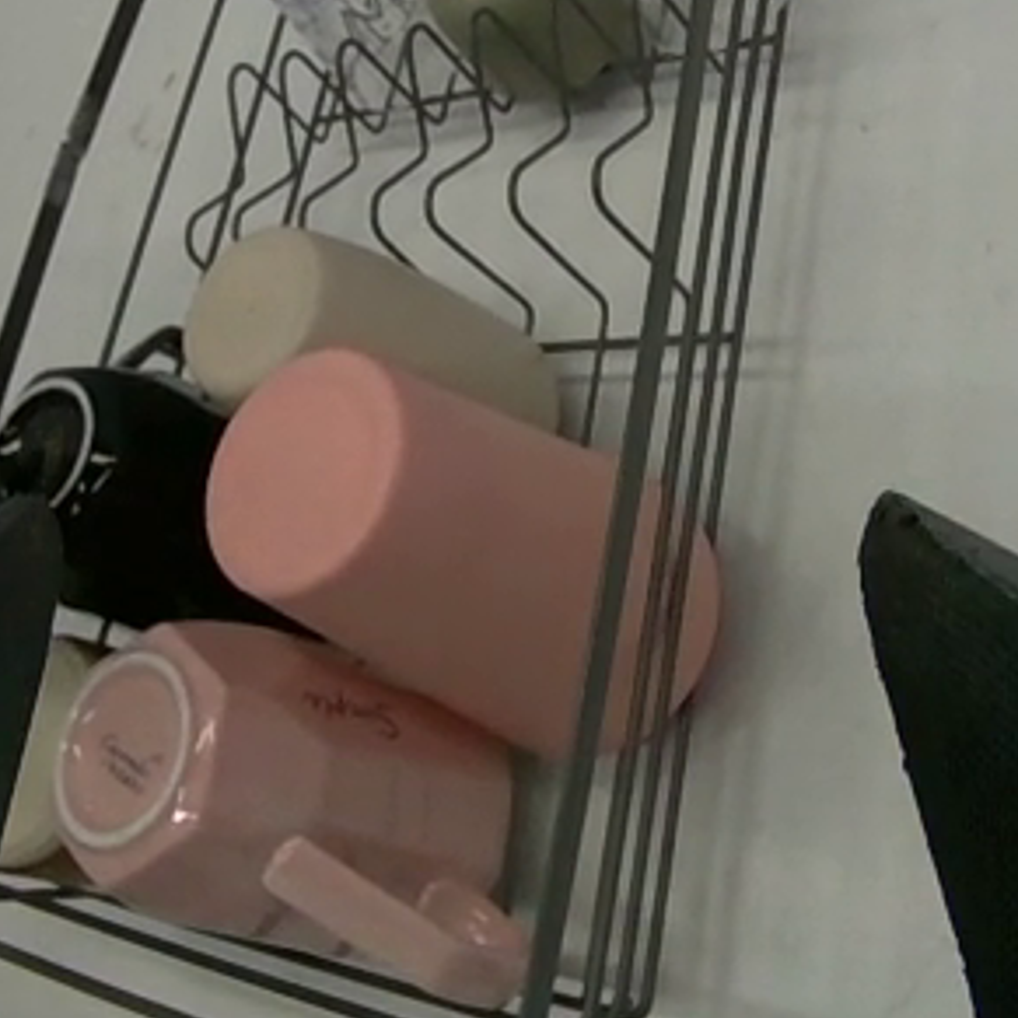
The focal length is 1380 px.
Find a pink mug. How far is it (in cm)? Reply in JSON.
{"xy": [264, 792], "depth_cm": 32.6}
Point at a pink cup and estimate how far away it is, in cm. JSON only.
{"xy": [393, 512], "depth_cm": 29.9}
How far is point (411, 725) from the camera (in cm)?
36.7
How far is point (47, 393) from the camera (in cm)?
40.7
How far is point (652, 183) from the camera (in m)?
0.490
